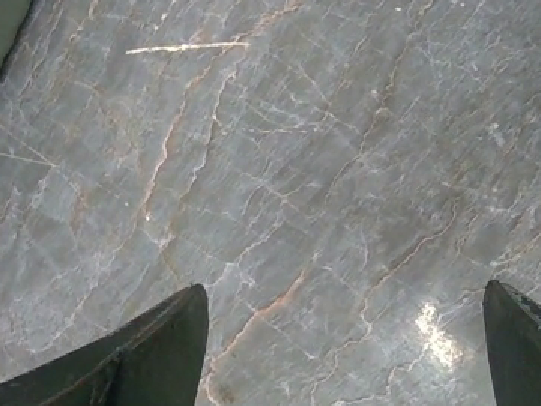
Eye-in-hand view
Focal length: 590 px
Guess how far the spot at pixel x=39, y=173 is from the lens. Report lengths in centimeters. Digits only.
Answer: 34.4
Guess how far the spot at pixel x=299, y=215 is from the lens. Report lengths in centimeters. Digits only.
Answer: 28.5
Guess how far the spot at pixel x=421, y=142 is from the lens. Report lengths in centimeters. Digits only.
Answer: 26.3
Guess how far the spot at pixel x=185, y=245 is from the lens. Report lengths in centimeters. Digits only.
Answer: 30.9
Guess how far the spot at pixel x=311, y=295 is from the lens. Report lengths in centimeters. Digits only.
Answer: 28.3
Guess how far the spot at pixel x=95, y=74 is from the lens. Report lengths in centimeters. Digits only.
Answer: 33.1
